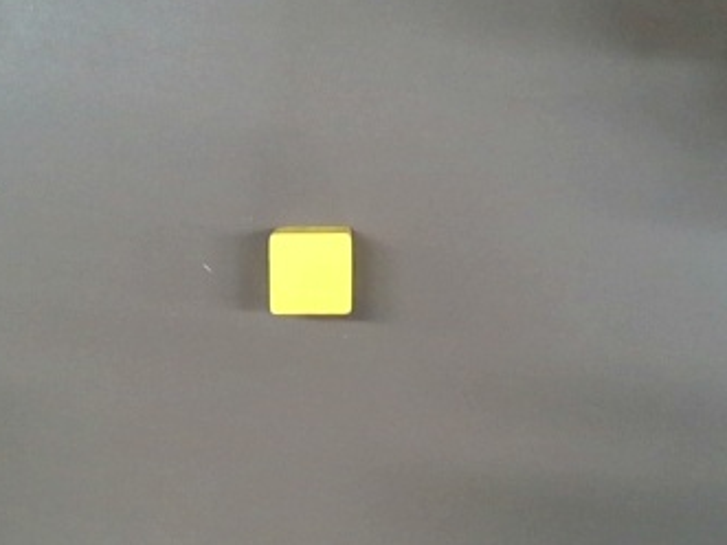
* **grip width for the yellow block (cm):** 5.0
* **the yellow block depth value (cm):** 51.2
